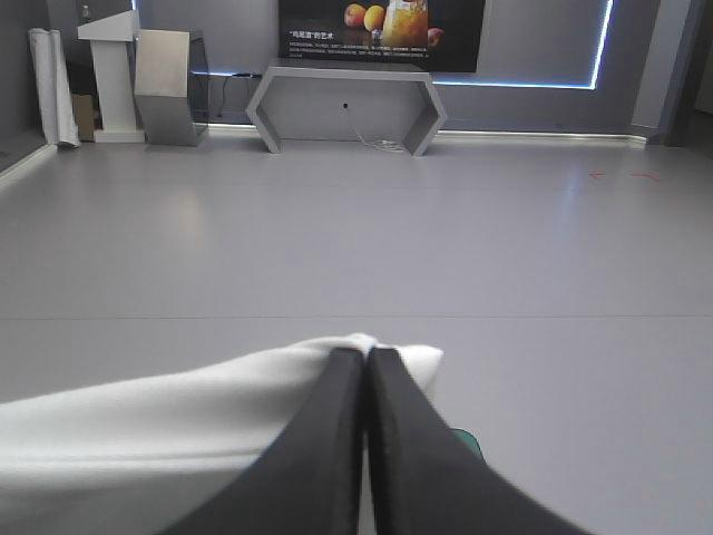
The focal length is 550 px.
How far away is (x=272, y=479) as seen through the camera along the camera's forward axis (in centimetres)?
7.1

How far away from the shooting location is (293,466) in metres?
0.075

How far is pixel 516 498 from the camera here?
6.6cm

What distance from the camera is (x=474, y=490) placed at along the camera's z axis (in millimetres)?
70
